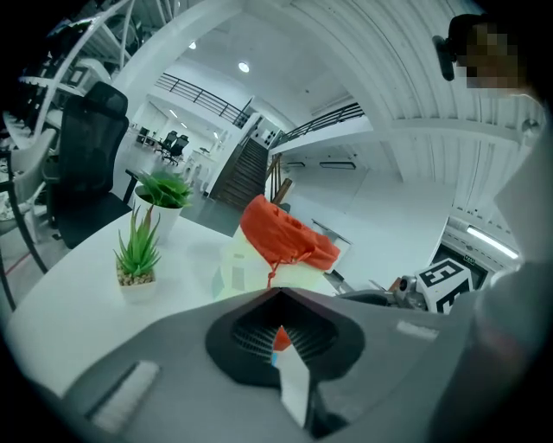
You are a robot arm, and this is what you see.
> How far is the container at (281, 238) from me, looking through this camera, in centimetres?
Maybe 15.1 cm.
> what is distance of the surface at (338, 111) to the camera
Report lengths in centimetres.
Roughly 243.4 cm.
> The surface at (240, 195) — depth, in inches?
Roughly 121.5 in.
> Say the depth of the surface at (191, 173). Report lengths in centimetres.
About 227.5 cm.
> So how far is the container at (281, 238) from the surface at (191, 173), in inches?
The distance is about 116.3 in.
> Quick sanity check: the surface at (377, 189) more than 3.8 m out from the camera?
no
